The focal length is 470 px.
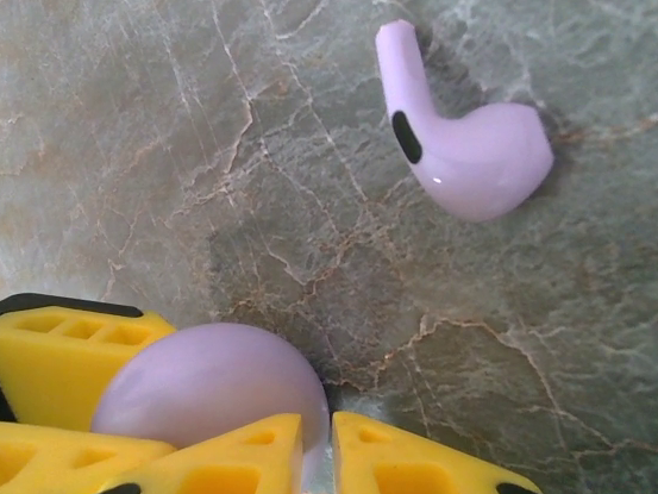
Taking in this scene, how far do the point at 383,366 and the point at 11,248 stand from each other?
0.896 feet

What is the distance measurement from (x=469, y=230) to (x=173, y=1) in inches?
3.51

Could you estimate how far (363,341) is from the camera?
3.75 inches

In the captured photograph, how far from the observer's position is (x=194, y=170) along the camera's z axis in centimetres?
12.2

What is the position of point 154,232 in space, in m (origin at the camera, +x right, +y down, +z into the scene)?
(-0.055, -0.004, 0.145)

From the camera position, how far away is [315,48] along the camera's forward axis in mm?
85

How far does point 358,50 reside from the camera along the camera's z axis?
8.0 centimetres

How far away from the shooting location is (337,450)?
8.4 cm

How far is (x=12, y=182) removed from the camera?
0.785 ft

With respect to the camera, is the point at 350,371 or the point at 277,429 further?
the point at 350,371

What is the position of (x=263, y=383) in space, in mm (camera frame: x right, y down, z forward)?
(-12, 26, 87)

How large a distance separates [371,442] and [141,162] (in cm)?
10.6

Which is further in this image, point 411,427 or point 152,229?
point 152,229

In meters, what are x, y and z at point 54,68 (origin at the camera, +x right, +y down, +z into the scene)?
(-0.100, -0.065, 0.166)

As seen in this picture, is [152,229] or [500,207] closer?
[500,207]

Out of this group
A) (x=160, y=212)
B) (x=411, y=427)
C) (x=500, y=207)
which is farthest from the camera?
(x=160, y=212)

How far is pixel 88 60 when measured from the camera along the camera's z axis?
146mm

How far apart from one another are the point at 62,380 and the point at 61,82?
0.372 ft

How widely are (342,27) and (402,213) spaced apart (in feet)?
0.110

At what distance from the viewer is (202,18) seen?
4.11 inches

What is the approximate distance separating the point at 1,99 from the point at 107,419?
20.4 cm

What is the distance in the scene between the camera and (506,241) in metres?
0.070

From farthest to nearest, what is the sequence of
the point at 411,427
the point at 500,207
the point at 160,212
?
the point at 160,212, the point at 411,427, the point at 500,207
